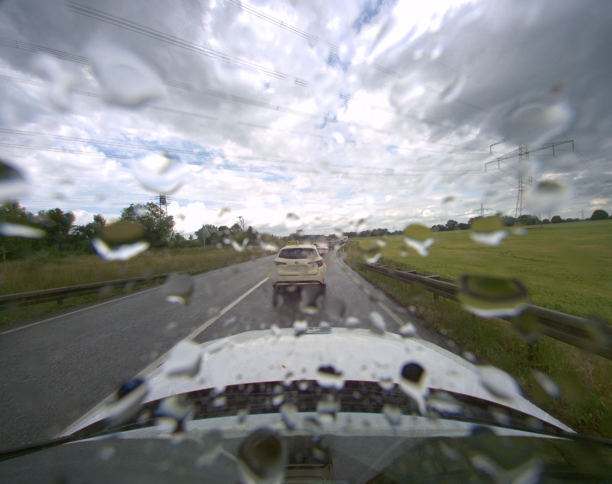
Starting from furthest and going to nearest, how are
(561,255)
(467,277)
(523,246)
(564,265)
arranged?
1. (523,246)
2. (561,255)
3. (564,265)
4. (467,277)

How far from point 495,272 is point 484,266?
2.80 m

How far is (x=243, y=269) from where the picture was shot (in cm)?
1384

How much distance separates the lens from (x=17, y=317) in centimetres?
497

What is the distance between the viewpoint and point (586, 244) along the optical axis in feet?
85.5

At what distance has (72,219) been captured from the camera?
139 ft

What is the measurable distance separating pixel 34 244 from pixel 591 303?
52156mm

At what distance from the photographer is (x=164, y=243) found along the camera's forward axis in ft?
192

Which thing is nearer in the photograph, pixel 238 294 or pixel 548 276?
pixel 238 294

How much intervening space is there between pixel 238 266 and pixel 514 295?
1333cm

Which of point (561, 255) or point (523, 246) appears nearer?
point (561, 255)

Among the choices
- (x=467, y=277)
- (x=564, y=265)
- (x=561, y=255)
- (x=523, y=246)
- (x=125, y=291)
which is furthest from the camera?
(x=523, y=246)

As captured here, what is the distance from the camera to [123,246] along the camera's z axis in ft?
183

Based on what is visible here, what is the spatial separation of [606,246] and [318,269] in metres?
33.2

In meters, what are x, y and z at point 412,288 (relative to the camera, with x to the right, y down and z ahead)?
(3.01, 1.38, 6.73)

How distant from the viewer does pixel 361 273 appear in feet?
33.8

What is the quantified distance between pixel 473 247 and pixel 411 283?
109 feet

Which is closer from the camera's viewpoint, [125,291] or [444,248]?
[125,291]

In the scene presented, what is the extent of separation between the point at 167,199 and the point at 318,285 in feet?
273

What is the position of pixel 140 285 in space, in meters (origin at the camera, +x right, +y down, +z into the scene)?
(-6.25, 1.63, 8.43)

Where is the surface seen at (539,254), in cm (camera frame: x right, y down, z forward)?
(1966, 115, 1967)

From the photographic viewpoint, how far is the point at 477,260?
1818 cm

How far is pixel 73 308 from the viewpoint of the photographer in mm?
5834
